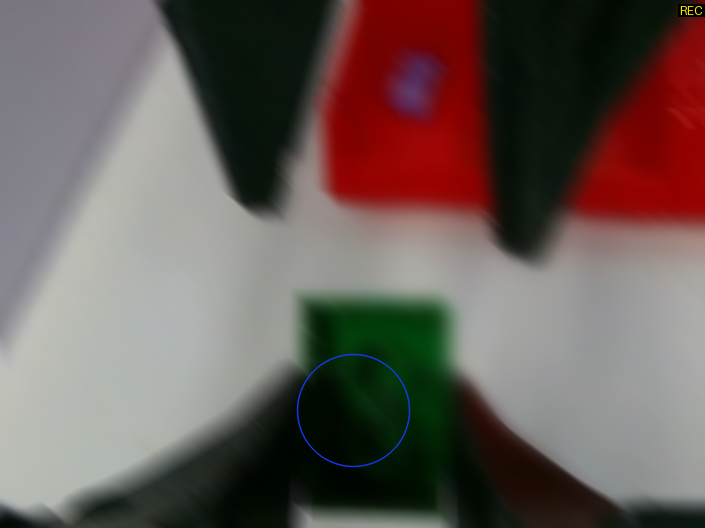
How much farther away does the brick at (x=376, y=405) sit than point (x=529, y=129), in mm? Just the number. 34
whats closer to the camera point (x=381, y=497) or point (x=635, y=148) point (x=381, y=497)
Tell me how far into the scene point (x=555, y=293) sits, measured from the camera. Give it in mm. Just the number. 435
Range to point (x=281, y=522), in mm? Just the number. 111
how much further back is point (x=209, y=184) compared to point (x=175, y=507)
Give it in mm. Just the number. 470
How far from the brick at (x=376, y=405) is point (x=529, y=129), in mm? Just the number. 66
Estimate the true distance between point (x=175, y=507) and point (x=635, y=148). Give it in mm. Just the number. 482
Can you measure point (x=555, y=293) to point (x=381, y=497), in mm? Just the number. 327
